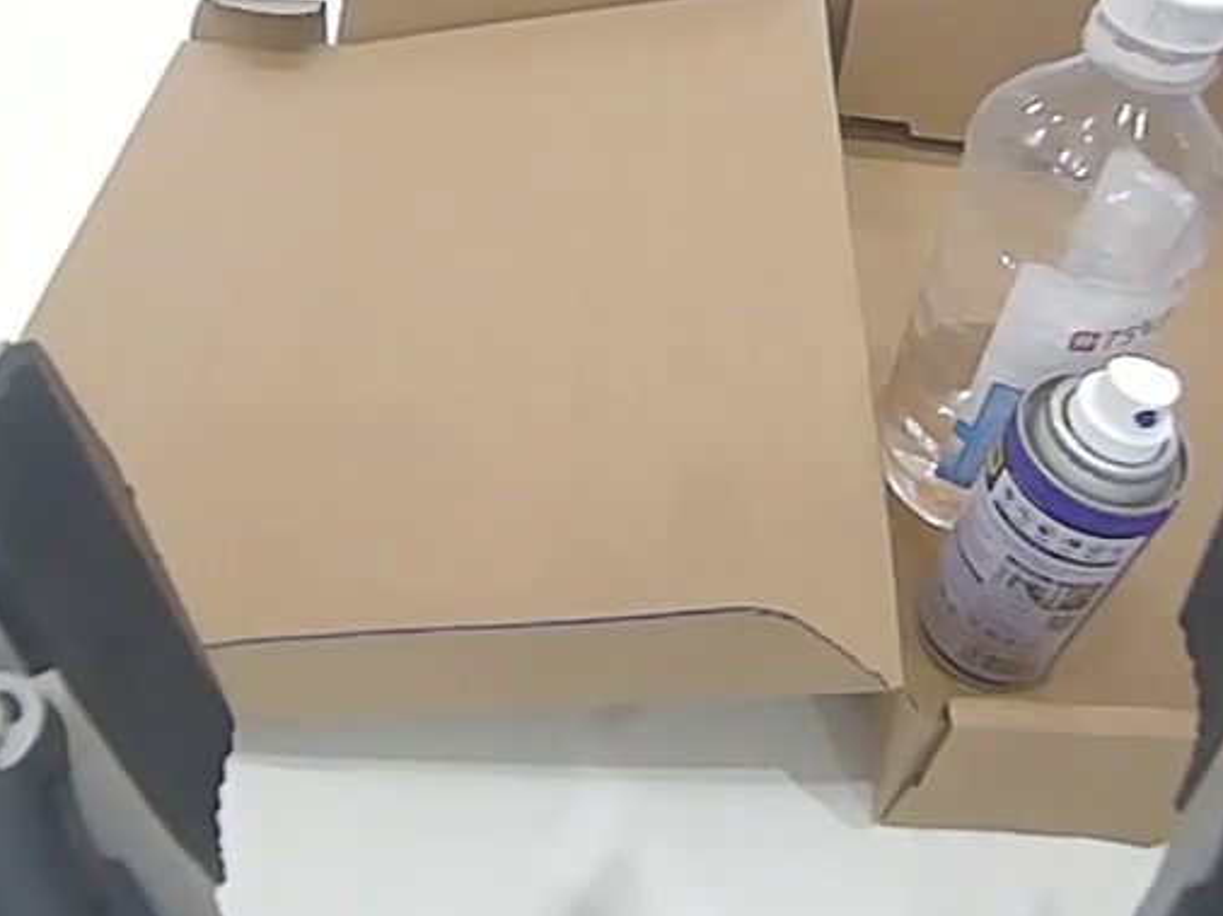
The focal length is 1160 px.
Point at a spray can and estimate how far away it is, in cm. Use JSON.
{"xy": [1057, 525], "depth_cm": 27.4}
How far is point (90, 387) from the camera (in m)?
0.355
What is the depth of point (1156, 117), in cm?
26.9
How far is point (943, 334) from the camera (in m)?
0.320
